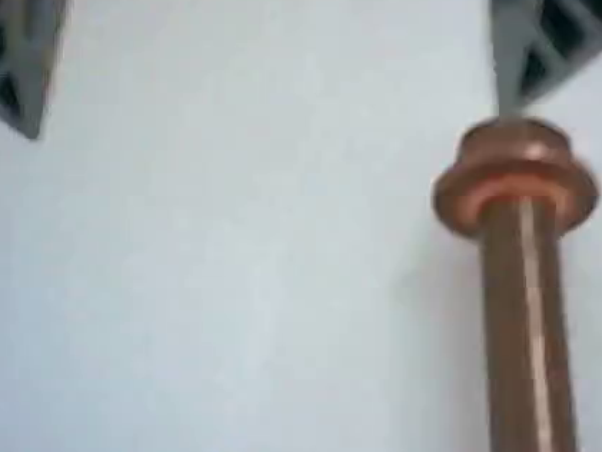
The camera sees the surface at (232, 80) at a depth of 7.0 inches.
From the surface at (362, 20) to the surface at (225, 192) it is 2.4 inches.
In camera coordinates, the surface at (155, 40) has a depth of 6.8 inches.
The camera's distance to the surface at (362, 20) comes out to 6.9 inches.
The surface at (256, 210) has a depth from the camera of 7.7 inches.
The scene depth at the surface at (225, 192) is 7.6 inches.
